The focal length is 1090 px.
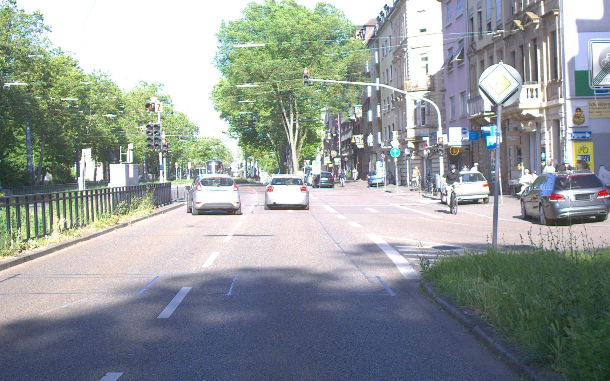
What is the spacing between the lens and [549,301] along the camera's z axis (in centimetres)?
857

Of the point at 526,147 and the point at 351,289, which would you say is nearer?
the point at 351,289

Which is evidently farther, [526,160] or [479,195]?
[526,160]

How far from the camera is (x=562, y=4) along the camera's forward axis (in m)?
44.9

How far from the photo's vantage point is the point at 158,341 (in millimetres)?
9512

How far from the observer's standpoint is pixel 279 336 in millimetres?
9897

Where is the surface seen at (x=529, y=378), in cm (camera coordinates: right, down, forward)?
(160, 135, 771)

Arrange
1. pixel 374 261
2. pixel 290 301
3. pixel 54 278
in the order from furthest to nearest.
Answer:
pixel 374 261 > pixel 54 278 > pixel 290 301

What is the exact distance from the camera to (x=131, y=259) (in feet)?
59.6

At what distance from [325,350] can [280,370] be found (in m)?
0.91

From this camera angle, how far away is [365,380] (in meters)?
7.94

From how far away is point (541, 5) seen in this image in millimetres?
47443

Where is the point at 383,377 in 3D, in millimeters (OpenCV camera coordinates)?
(591, 1386, 7968)

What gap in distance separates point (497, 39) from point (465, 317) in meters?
48.9

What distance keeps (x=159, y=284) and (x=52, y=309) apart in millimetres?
2563

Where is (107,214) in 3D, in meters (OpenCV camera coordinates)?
(-5.11, 0.71, 28.41)

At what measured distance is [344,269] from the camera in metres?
16.6

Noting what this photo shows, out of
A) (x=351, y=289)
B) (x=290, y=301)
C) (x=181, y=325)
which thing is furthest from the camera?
(x=351, y=289)

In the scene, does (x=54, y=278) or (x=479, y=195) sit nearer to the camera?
(x=54, y=278)

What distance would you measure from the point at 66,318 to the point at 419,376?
4423mm

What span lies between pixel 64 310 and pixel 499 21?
48.6 m

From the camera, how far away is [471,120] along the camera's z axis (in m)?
66.9

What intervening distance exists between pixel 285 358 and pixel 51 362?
1.85 metres
